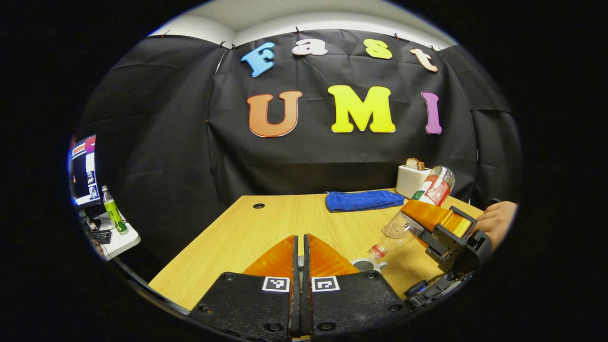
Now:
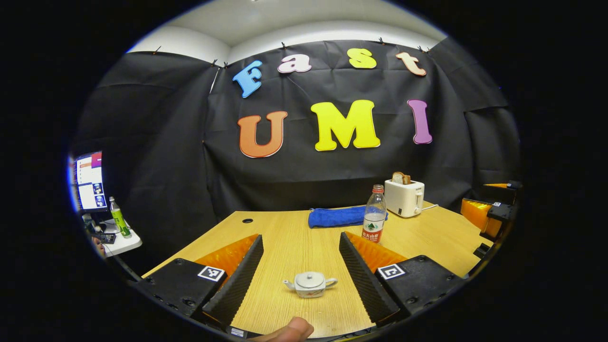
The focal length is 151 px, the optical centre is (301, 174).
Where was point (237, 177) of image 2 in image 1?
[245, 159]
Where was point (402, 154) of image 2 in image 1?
[414, 142]
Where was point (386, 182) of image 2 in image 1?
[400, 167]
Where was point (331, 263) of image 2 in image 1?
[365, 248]
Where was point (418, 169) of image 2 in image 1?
[428, 158]
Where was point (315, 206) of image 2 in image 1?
[329, 190]
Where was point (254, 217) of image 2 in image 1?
[265, 202]
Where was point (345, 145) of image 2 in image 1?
[361, 128]
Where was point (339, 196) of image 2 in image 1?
[354, 180]
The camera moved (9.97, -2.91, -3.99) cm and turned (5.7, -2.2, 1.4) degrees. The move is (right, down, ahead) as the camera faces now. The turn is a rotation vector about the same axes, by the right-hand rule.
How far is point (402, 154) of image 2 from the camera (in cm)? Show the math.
In image 1: (414, 142)
Lens distortion: too large to triangulate
Depth by eye ~ 66.4 cm
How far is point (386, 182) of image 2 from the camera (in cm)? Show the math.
In image 1: (400, 167)
Lens distortion: too large to triangulate
Depth by eye ~ 65.0 cm
